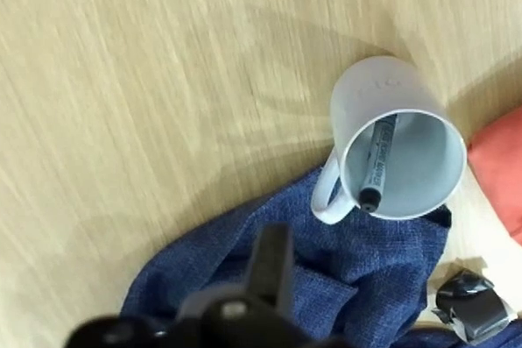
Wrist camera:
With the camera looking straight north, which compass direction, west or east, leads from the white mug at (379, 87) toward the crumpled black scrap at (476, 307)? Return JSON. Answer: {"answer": "east"}
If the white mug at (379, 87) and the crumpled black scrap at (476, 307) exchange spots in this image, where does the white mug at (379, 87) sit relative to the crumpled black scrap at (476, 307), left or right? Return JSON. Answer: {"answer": "right"}
